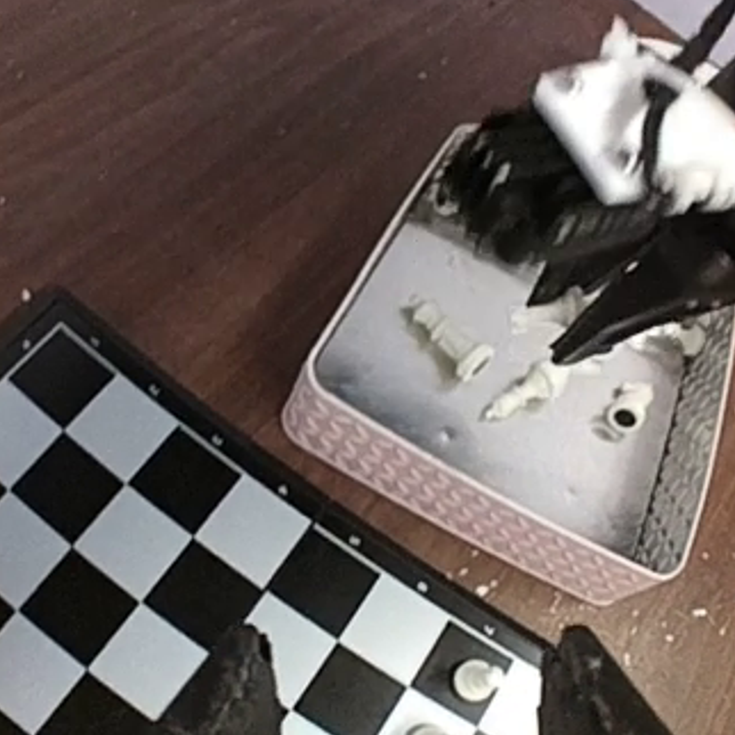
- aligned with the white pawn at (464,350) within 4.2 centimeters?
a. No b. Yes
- a. No
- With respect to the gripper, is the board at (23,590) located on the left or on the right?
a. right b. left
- b. left
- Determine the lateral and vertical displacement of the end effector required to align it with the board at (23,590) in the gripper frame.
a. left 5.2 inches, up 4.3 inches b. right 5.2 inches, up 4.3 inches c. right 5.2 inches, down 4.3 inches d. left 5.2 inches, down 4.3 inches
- d. left 5.2 inches, down 4.3 inches
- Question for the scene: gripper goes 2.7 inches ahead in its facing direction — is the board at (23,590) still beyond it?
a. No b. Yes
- b. Yes
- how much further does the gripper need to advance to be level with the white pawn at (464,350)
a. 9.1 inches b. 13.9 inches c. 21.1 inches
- a. 9.1 inches
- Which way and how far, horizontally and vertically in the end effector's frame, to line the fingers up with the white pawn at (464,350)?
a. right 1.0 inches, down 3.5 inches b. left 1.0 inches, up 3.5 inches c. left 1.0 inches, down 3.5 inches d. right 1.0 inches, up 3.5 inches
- a. right 1.0 inches, down 3.5 inches
